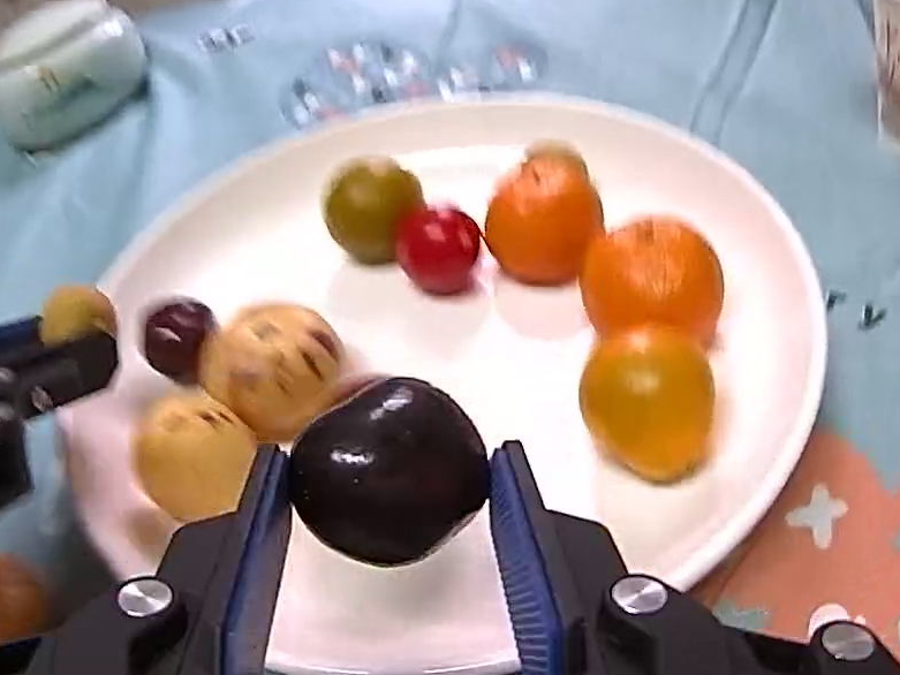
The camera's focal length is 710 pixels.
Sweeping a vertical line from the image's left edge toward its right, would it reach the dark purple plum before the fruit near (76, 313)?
no
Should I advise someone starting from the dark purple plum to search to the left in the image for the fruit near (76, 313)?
yes
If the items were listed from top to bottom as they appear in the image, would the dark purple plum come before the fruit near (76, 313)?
no
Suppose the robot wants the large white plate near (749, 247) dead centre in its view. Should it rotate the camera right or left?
right
